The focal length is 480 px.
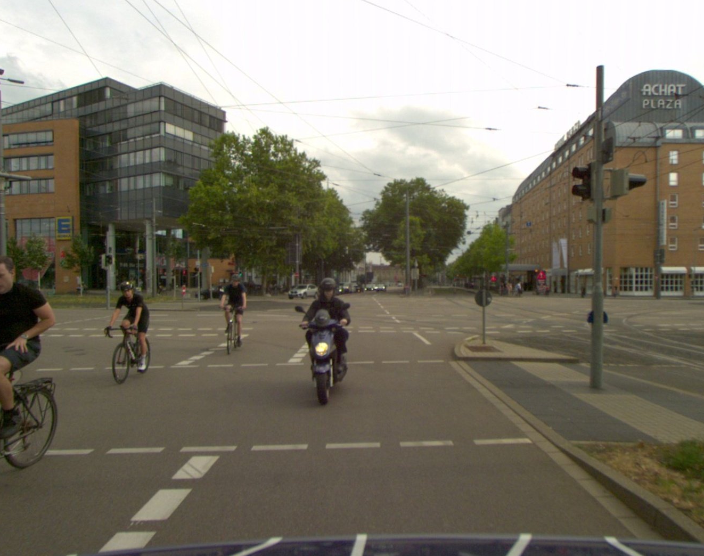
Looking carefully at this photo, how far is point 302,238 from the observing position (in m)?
60.3

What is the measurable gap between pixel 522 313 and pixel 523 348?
14.7 metres

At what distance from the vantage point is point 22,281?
6833 cm

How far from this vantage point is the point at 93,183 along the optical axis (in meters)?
68.4

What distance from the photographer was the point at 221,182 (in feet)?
182

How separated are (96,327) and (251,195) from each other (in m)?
35.0

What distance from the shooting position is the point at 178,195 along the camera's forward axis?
63.4 m

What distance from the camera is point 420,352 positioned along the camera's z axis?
11.1 m

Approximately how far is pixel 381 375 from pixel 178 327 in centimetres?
1256

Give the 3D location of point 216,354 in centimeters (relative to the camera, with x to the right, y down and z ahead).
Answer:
(-338, 193, 1214)

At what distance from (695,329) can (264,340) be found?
15.2 m

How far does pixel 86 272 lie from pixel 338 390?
7309 cm

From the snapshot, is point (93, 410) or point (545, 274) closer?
point (93, 410)

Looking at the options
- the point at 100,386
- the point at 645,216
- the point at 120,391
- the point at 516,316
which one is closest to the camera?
the point at 120,391

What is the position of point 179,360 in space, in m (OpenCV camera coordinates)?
(-4.06, 1.96, 11.46)

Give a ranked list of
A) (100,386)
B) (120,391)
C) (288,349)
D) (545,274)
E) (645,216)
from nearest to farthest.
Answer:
(120,391) < (100,386) < (288,349) < (645,216) < (545,274)

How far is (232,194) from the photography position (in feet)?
185

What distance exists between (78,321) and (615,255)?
200 feet

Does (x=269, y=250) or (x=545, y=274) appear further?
(x=545, y=274)

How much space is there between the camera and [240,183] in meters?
60.3

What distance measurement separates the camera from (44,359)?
12.2m

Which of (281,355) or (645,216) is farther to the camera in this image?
(645,216)

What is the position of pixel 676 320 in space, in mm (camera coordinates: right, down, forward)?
(14488, 1918, 21292)
